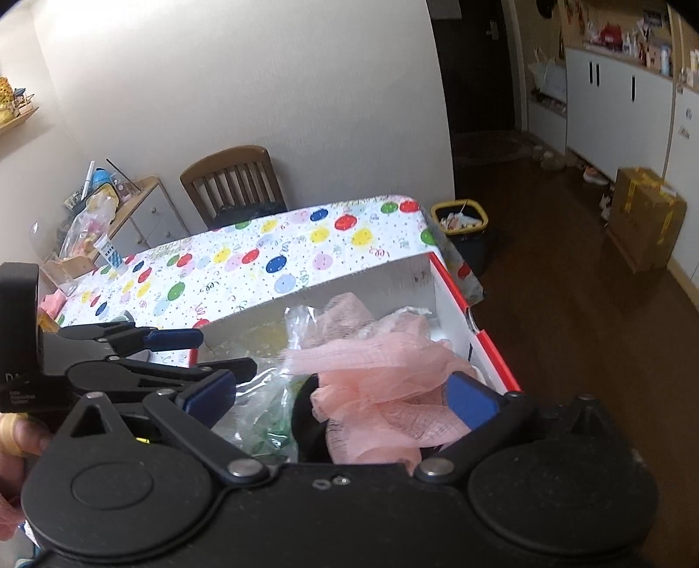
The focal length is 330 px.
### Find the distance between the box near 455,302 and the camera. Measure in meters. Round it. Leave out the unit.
0.28

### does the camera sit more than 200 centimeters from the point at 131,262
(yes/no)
No

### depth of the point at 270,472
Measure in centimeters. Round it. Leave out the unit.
6

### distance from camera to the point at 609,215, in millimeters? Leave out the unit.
1249

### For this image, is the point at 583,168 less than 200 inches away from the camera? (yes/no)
Yes

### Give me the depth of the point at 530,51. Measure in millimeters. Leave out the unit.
1718

